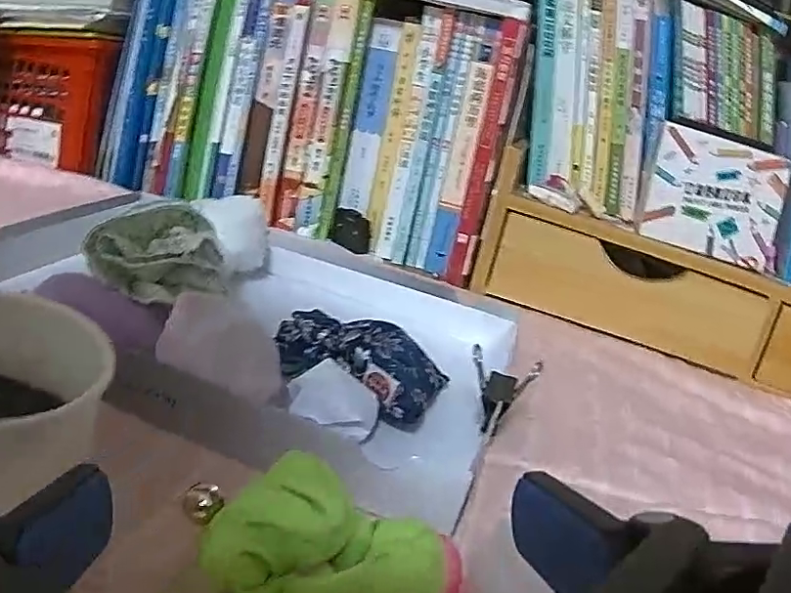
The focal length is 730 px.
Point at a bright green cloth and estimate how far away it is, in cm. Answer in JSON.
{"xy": [317, 572], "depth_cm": 19.6}
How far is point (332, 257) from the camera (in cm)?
50.8
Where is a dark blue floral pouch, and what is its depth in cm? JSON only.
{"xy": [365, 353], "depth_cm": 35.9}
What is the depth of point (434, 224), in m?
0.631
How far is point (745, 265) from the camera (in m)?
0.522
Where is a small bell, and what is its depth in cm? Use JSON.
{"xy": [201, 504], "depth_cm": 22.1}
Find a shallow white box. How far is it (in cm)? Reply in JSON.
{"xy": [482, 335], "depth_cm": 47.7}
